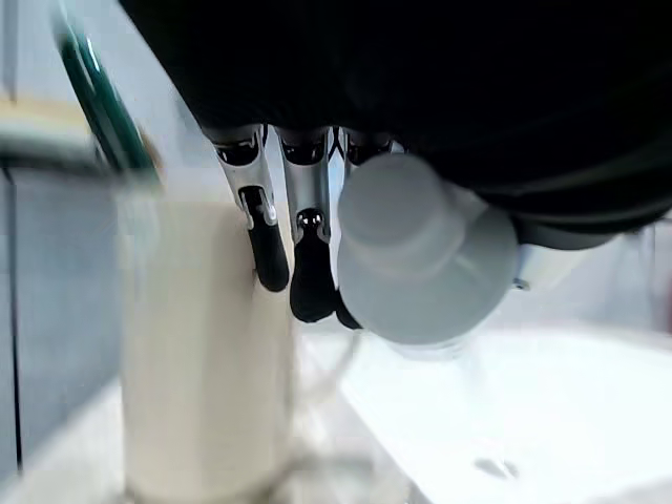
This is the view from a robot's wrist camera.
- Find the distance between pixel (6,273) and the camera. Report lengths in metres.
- Depth: 0.434 m.
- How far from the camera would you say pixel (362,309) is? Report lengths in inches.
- About 3.8 in from the camera.
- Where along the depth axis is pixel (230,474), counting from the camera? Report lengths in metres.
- Approximately 0.171 m.
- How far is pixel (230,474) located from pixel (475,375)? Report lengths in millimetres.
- Straight line: 413 mm.
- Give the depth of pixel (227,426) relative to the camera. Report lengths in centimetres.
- I'd estimate 16.1 cm.
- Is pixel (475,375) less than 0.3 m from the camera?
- no
